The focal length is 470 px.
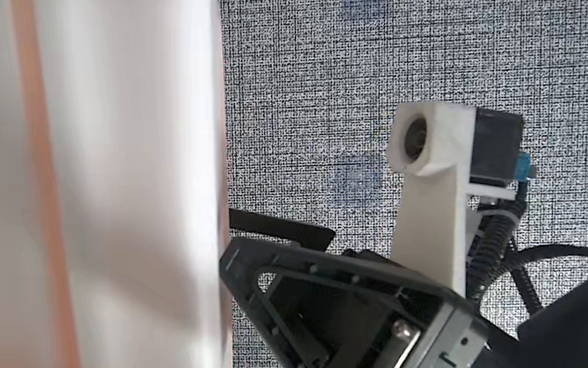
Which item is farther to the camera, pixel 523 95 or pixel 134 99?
pixel 523 95

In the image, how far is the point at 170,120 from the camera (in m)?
0.074

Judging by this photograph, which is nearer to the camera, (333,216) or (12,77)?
(12,77)

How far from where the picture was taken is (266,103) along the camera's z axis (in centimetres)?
64.5

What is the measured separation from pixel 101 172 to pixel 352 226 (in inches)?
23.71

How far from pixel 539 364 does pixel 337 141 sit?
17.51 inches

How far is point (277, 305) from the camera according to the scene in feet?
0.585

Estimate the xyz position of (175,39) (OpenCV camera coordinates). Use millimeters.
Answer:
(-19, -21, 71)

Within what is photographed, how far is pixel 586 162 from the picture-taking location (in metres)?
0.706

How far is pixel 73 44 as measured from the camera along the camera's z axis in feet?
0.212

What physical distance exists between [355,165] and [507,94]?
8.26 inches

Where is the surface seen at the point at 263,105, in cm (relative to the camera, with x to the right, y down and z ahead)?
(-4.5, -9.8, 64.5)

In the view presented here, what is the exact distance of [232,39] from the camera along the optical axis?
638 mm

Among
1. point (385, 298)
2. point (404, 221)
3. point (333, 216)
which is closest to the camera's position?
point (385, 298)

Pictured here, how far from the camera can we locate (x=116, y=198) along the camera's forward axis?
75 millimetres

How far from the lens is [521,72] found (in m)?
0.692

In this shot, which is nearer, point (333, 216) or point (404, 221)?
point (404, 221)

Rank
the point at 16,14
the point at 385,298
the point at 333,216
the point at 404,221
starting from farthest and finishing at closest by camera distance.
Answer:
the point at 333,216 > the point at 404,221 > the point at 385,298 > the point at 16,14

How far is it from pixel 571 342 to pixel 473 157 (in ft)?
0.296

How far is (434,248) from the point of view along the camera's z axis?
20.8 cm

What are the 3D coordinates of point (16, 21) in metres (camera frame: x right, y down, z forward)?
(-0.040, -0.022, 0.062)

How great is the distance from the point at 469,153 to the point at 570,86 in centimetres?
57.3
